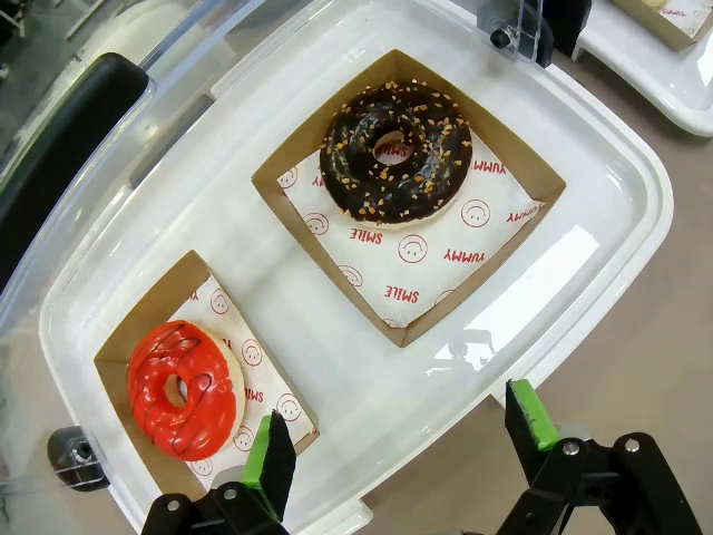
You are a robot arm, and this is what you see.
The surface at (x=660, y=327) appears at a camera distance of 20.6cm.
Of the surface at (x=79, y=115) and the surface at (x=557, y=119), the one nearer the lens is the surface at (x=79, y=115).
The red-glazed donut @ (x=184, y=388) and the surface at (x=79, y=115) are 21.8cm apart.
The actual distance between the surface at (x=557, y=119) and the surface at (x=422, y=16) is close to 12.4cm.
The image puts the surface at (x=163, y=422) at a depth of 23.2cm.
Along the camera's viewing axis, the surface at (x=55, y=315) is 29.9cm out.
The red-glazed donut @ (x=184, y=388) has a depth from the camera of 24.7cm.
